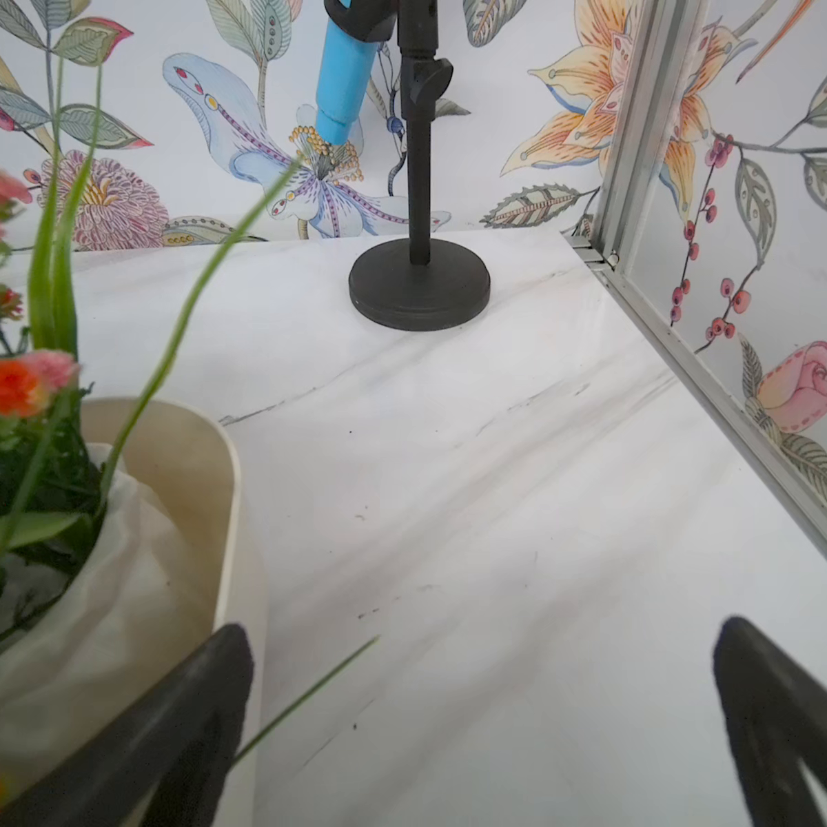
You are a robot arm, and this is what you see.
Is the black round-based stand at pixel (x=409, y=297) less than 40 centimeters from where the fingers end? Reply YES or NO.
YES

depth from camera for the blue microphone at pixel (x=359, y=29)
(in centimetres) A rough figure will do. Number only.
28

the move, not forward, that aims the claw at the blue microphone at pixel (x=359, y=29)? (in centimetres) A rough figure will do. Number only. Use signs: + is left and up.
+7, +15

